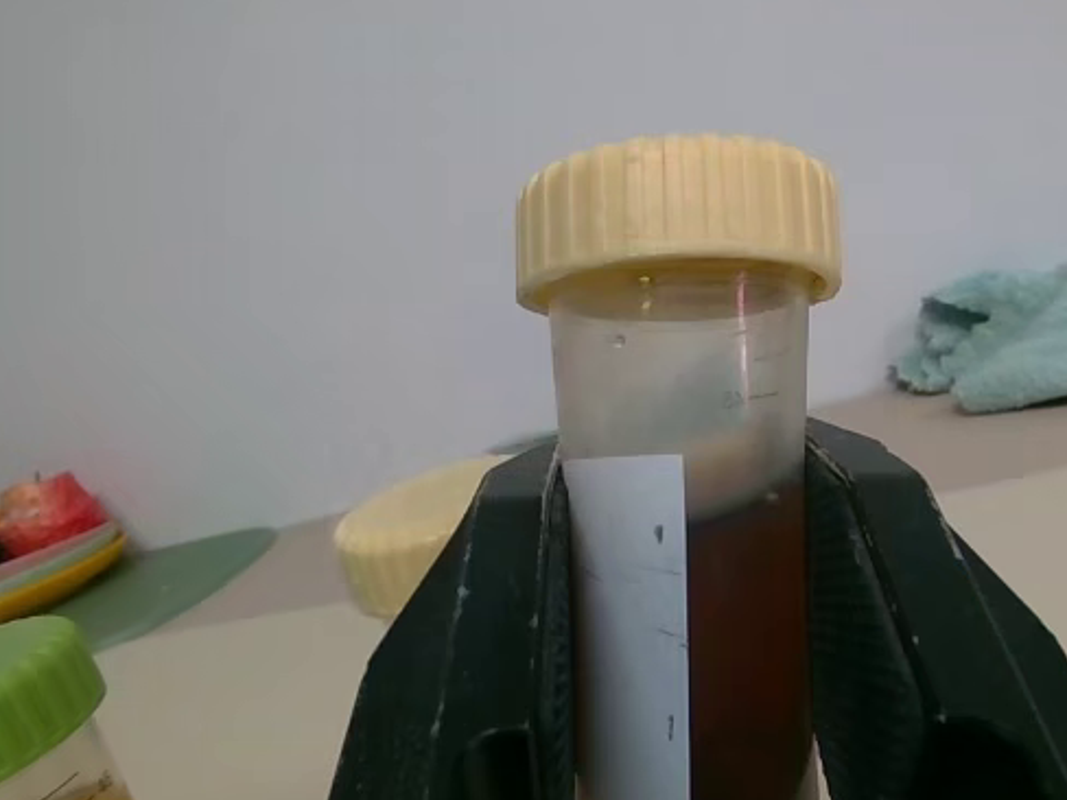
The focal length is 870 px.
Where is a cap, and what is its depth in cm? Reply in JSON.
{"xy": [681, 219], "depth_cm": 7.5}
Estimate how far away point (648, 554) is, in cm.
7.8
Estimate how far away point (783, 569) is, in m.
0.080
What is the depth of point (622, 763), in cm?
7.8
